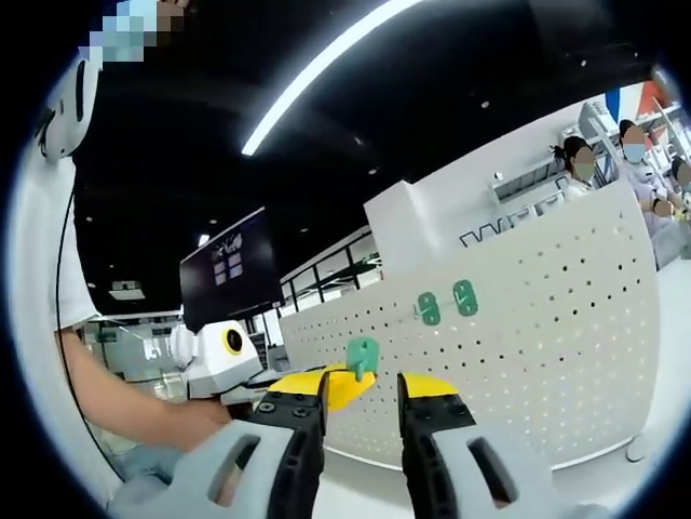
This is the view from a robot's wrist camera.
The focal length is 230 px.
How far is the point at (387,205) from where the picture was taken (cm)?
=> 303.6 cm.
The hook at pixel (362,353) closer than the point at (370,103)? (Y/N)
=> Y.
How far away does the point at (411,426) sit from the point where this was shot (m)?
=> 0.065 m.
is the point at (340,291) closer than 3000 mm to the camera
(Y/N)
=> N.
